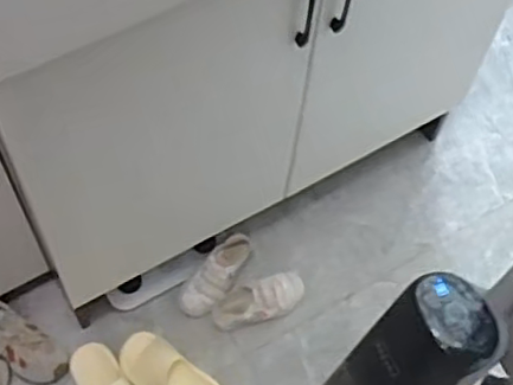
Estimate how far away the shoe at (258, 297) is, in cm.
147.0
